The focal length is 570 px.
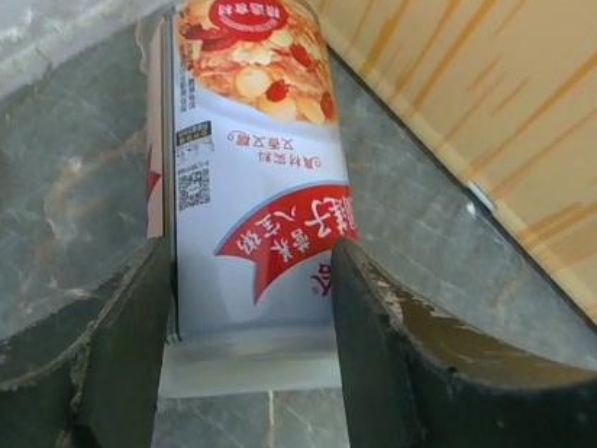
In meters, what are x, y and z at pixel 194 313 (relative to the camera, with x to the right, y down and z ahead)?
(-0.025, 0.021, 0.136)

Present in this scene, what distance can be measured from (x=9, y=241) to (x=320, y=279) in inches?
4.78

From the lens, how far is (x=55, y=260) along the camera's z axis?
197 mm

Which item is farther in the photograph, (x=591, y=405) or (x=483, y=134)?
(x=483, y=134)

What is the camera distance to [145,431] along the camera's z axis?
0.370 ft

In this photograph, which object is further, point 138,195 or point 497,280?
point 497,280

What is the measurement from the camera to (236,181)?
0.14m

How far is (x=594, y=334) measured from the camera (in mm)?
235

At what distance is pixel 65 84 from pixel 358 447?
0.597ft

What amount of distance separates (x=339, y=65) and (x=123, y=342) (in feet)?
0.64

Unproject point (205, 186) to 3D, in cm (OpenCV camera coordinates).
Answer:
(-2.4, -1.0, 14.5)

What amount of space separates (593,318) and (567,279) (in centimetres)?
1.8

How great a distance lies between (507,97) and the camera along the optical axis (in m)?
0.20

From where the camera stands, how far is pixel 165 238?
0.14 metres

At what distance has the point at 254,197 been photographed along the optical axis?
143 millimetres

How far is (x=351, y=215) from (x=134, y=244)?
0.09 m

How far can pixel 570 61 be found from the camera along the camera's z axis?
0.554 feet

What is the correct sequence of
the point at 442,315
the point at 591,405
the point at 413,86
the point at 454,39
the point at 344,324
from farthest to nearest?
the point at 413,86 → the point at 454,39 → the point at 344,324 → the point at 442,315 → the point at 591,405

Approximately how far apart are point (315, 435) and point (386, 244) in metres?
0.08

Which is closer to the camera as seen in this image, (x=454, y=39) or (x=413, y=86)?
(x=454, y=39)

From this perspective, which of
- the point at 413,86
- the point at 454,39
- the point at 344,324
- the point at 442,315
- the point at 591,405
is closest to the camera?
the point at 591,405

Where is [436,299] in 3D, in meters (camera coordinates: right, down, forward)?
(0.053, 0.028, 0.224)

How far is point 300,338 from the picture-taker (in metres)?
0.13
